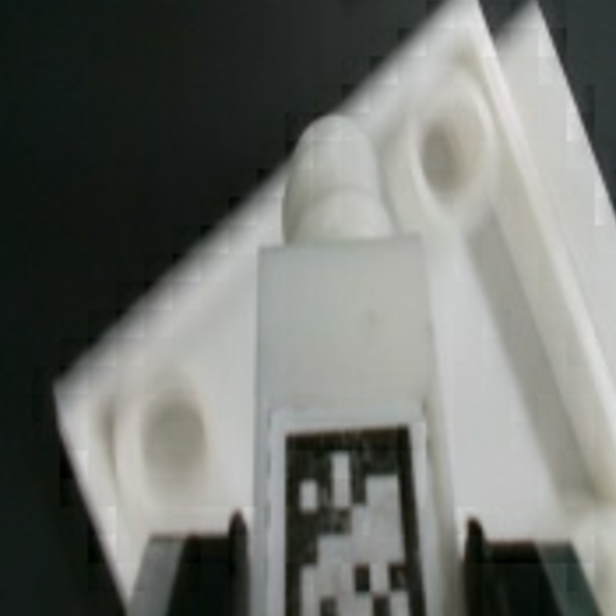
I'm checking: pixel (51,448) further than 4 in from the camera? (yes/no)
Yes.
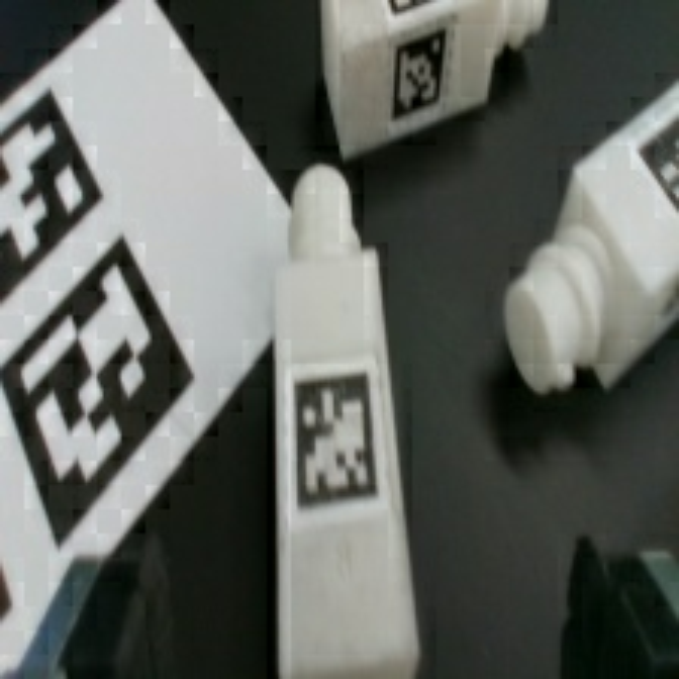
I'm checking: the black mat at (486,456) further than 11 in from the camera? (yes/no)
No.
